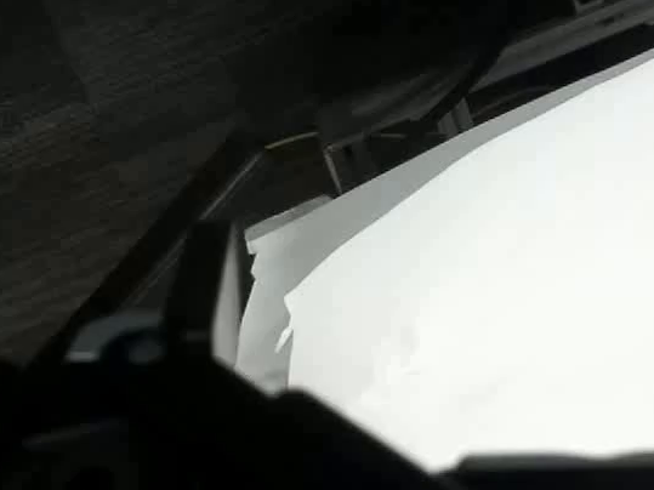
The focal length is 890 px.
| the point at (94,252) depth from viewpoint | 120.7 centimeters. |
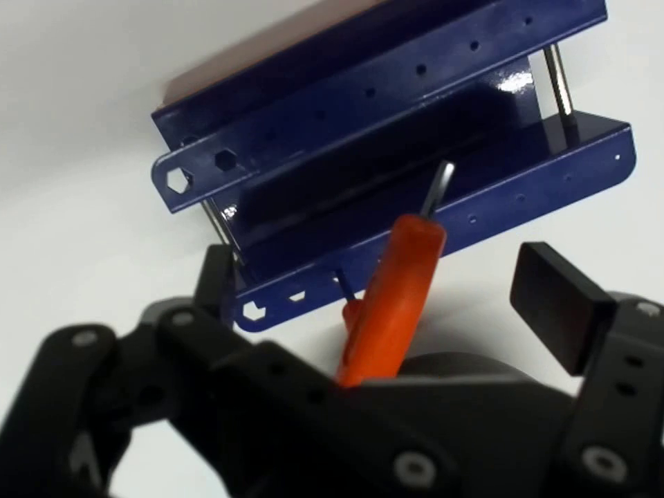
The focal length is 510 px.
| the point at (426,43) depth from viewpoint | 24.5 centimeters. |
